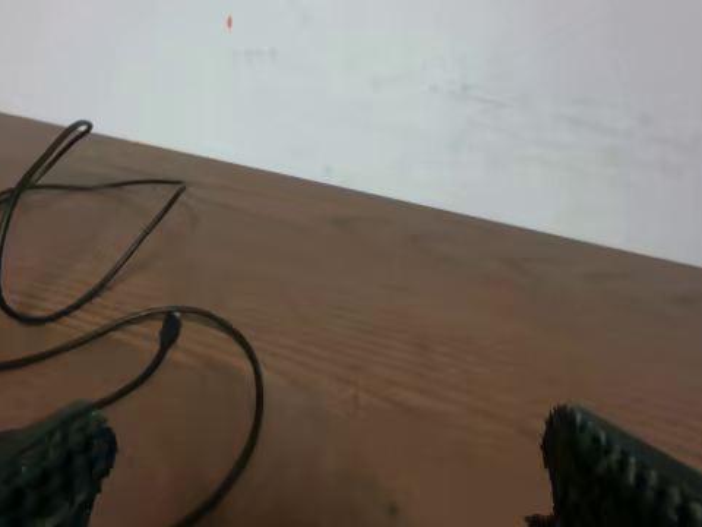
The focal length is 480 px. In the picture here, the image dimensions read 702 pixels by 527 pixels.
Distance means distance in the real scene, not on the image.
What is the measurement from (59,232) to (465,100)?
448 mm

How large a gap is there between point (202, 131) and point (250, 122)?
6.5 centimetres

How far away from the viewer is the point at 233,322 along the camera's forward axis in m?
0.359

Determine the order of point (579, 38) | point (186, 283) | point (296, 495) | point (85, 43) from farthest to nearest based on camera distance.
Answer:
1. point (85, 43)
2. point (579, 38)
3. point (186, 283)
4. point (296, 495)

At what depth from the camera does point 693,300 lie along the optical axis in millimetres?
548

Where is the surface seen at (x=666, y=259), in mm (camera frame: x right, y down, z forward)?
(408, -5, 630)

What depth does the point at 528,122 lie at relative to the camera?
22.06 inches

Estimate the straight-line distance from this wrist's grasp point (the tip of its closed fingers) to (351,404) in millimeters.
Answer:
230

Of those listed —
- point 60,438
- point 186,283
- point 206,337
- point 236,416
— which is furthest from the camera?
point 186,283

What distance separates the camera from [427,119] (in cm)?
56.8

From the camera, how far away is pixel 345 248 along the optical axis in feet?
1.604

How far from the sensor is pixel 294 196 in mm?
565

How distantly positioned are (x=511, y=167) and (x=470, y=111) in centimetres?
8.7

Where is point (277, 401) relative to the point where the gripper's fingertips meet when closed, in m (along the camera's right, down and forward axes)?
(-0.043, 0.055, 0.210)

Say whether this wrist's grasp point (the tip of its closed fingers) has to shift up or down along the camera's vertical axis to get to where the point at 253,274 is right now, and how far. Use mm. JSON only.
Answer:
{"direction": "up", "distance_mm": 24}

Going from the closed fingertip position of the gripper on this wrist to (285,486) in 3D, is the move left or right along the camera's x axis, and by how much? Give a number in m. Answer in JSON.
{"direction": "left", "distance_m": 0.031}

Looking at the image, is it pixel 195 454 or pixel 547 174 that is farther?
pixel 547 174

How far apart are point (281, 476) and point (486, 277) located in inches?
12.29

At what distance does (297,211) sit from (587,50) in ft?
1.174

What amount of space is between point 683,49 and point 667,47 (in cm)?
1.6

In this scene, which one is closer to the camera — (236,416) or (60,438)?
(60,438)

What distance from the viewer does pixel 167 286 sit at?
378mm

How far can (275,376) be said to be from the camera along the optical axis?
32.2 centimetres

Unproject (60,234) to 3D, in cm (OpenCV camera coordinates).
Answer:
(-25.7, -2.5, 40.6)

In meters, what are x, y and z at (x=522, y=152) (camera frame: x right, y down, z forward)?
(0.206, -0.133, 0.579)

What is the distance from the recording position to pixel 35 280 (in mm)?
351
